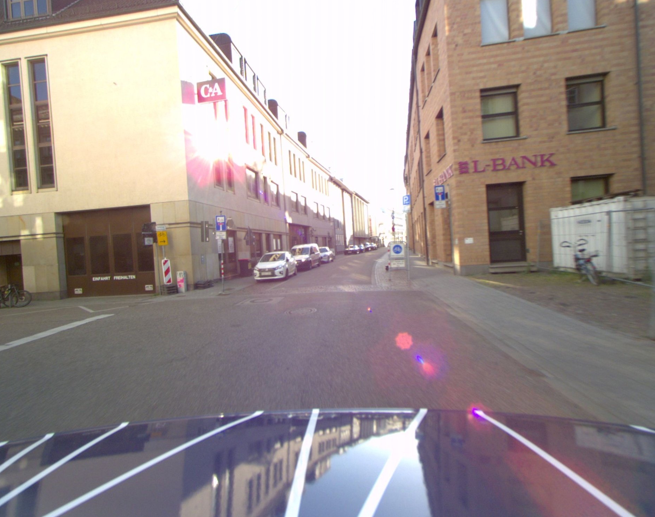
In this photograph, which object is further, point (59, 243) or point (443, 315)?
point (59, 243)

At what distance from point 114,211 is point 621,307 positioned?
18.0 m

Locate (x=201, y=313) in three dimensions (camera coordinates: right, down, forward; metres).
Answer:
(-3.49, 1.51, 8.69)

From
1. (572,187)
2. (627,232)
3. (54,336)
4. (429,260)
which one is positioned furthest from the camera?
(429,260)

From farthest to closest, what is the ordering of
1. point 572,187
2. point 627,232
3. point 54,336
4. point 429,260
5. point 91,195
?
point 429,260, point 91,195, point 572,187, point 627,232, point 54,336

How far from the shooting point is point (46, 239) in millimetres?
14337

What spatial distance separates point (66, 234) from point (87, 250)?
4.52 feet

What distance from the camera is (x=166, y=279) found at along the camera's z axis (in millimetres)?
13378

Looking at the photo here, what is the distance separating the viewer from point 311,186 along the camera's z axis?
37.5 m

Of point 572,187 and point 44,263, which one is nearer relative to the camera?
point 572,187

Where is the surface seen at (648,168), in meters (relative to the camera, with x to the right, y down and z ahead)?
(11.57, -3.26, 11.87)

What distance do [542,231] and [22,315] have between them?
19471mm

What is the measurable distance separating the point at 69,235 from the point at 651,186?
24273 mm

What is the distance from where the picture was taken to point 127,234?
14951 millimetres

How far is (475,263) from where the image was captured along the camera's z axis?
500 inches

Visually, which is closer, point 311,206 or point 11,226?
point 11,226

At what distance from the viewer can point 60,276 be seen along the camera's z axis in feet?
47.8

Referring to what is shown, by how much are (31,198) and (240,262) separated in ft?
33.2

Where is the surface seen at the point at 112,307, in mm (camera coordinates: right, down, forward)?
(-8028, 1802, 11598)

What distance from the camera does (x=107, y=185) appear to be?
13.9m

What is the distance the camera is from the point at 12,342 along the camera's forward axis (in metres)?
7.25

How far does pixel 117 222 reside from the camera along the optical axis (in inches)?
570

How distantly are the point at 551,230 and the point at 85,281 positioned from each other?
20208mm
